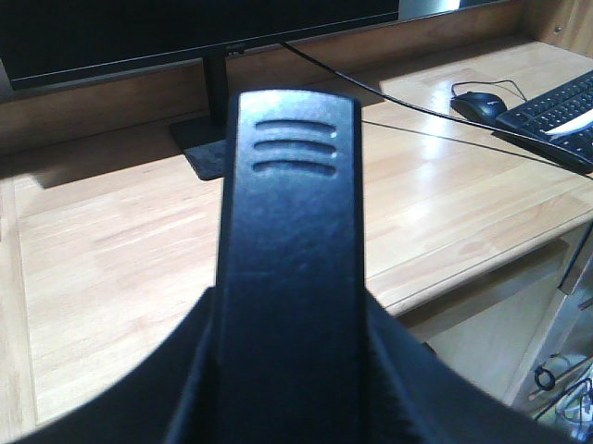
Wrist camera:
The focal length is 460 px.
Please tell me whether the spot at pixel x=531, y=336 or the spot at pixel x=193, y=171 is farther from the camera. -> spot at pixel x=531, y=336
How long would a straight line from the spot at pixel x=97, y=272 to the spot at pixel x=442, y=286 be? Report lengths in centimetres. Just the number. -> 36.7
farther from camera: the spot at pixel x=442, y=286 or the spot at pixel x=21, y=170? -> spot at pixel x=21, y=170
